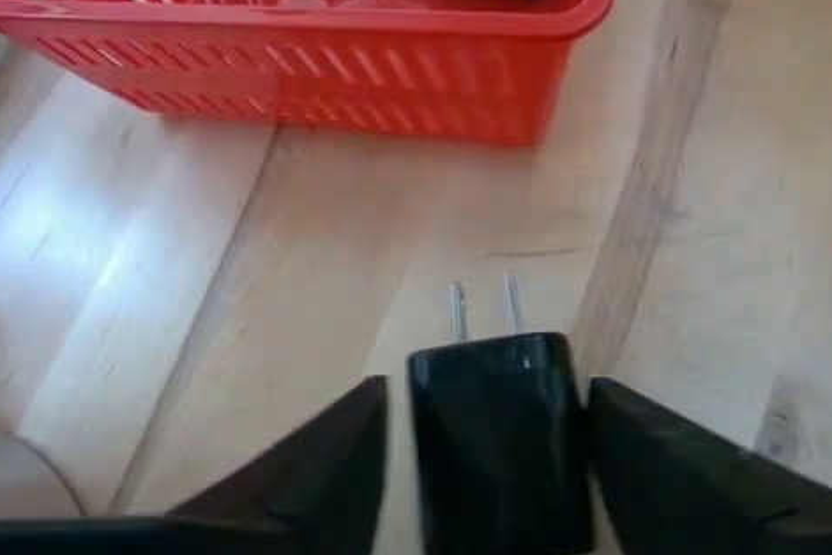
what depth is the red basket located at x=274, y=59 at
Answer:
around 12.8 centimeters
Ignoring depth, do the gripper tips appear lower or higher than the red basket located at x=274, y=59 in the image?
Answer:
lower
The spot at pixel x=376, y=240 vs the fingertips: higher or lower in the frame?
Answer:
higher
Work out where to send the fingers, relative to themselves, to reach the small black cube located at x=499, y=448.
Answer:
right: 0.1 centimeters, down: 0.3 centimeters and back: 1.0 centimeters
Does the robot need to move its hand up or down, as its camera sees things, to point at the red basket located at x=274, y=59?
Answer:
up
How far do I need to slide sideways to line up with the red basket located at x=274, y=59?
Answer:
left: 4.7 centimeters
